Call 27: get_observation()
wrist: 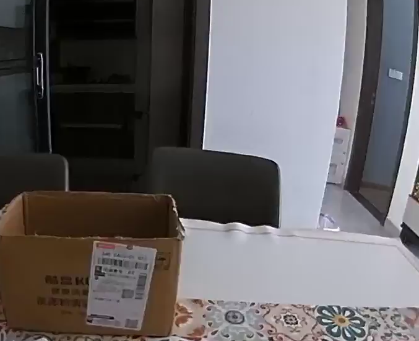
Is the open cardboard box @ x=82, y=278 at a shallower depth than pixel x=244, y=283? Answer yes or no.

yes

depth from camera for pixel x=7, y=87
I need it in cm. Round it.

about 162 cm

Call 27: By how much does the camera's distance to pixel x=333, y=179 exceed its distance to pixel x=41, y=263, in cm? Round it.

about 347 cm

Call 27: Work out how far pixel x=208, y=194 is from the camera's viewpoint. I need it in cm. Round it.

about 103 cm

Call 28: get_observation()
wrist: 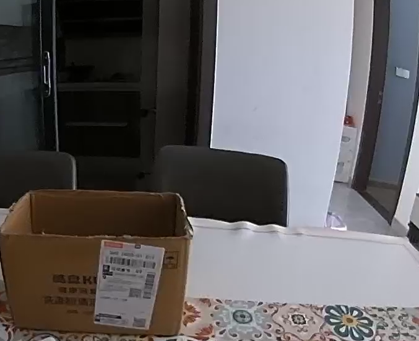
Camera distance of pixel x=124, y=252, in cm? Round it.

about 43 cm

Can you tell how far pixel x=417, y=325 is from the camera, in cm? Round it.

about 56 cm

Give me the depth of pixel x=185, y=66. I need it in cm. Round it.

about 178 cm

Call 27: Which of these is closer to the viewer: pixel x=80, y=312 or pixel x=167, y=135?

pixel x=80, y=312

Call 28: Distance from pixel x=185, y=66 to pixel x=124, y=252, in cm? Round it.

about 148 cm

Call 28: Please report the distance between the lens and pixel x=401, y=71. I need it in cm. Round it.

about 360 cm

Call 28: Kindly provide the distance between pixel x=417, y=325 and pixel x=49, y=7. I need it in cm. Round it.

about 176 cm

